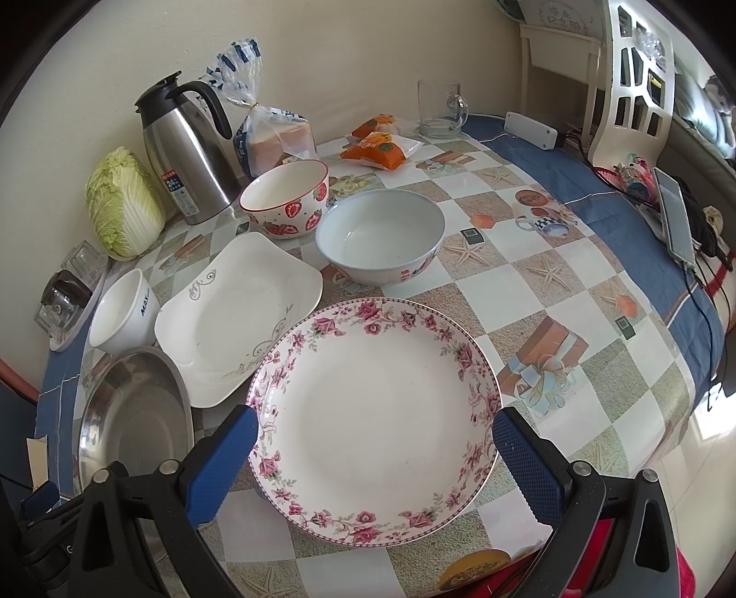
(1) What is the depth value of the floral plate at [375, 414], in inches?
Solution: 7.8 inches
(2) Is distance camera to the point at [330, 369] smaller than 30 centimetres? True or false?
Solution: true
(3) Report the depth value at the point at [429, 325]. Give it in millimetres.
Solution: 211 millimetres
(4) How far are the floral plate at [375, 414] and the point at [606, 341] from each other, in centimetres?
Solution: 22.1 centimetres
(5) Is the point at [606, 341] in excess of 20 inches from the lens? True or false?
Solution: false
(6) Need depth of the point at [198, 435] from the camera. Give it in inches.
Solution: 8.1 inches
